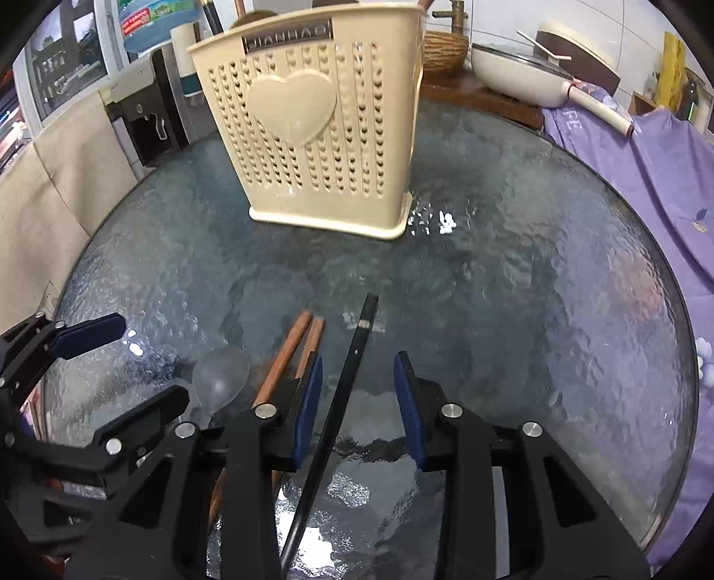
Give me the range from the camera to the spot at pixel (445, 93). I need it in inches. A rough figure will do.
It's about 20 in away.
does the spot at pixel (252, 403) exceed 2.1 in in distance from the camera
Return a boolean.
True
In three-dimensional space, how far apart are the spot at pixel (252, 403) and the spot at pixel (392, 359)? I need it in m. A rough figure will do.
I'd say 0.08 m.
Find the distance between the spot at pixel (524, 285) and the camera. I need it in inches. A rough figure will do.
Roughly 7 in.
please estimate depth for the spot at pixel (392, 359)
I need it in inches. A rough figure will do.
Estimated at 6 in.
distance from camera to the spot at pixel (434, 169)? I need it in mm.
The depth is 258 mm.
